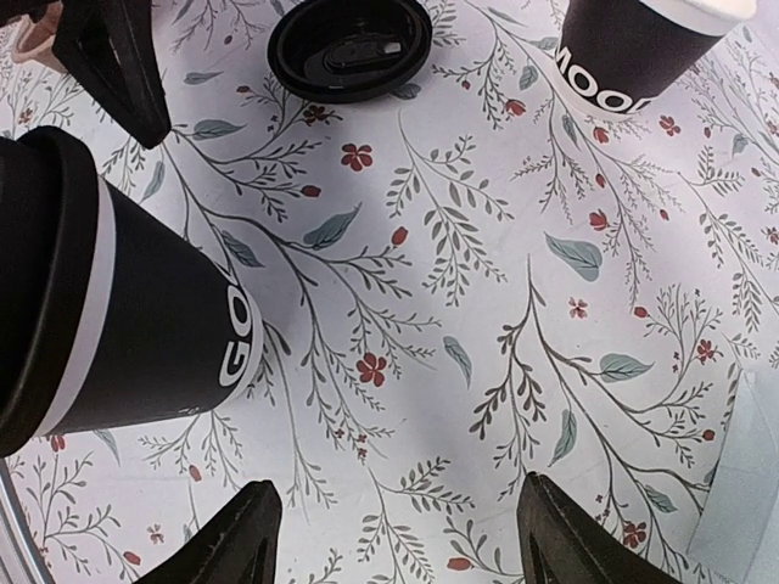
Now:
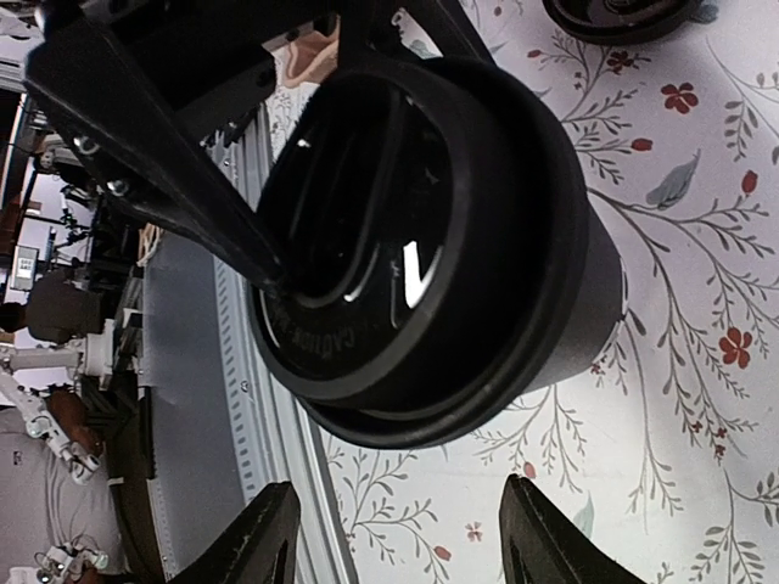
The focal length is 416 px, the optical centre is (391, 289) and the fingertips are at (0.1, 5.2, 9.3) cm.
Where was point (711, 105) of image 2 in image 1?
[383, 168]
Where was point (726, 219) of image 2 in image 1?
[371, 264]
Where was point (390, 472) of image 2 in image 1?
[69, 480]
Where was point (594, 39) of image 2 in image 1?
[299, 92]
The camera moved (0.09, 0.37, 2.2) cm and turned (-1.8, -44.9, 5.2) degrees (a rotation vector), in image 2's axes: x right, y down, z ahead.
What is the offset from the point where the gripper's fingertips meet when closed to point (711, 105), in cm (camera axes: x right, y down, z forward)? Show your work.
In image 1: (383, 168)
Lens distortion: too large to triangulate
Estimated depth ≈ 12.4 cm
Right of the camera ≈ 13.2 cm
Down from the camera ≈ -7.6 cm
Offset = (right, down, depth) − fingertips = (13.2, -7.6, 12.4) − (0.1, 5.2, 9.3) = (13.1, -12.8, 3.1) cm
Between the fingers? no
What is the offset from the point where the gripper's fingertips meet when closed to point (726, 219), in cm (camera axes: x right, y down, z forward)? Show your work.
In image 1: (371, 264)
Lens distortion: too large to triangulate
Estimated depth ≈ 12.0 cm
Right of the camera ≈ 12.6 cm
Down from the camera ≈ -2.6 cm
Offset = (right, down, depth) − fingertips = (12.6, -2.6, 12.0) − (0.1, 5.2, 9.3) = (12.5, -7.8, 2.7) cm
Between the fingers? no
